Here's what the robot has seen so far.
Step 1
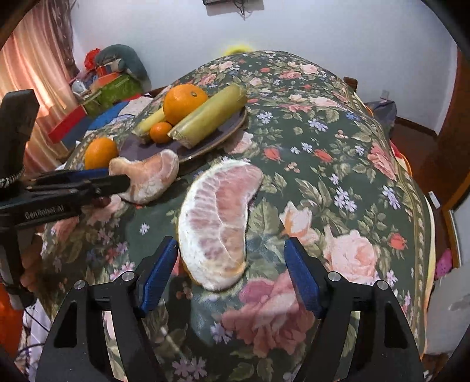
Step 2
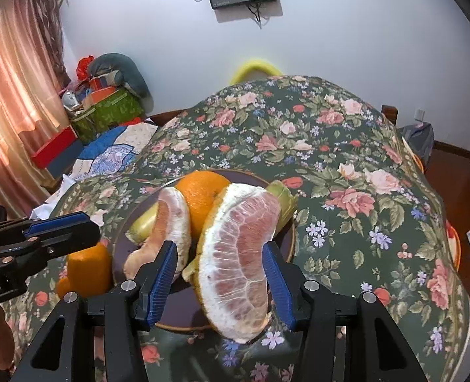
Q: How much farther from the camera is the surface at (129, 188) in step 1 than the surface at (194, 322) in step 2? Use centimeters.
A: 3.8 cm
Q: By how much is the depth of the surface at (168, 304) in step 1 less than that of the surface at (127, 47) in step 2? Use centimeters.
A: 105.5 cm
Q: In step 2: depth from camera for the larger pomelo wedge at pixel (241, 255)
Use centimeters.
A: Approximately 13.0 cm
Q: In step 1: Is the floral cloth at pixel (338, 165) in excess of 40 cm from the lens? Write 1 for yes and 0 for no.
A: 0
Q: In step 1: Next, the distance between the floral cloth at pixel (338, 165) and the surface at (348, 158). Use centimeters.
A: Approximately 1.9 cm
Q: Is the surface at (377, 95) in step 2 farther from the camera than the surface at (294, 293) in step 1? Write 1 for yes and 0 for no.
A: 1
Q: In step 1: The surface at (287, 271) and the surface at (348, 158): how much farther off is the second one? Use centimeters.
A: Approximately 6.5 cm
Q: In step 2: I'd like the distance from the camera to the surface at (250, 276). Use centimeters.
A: Approximately 12.8 cm
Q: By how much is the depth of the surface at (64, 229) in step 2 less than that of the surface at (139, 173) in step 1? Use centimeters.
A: 7.1 cm
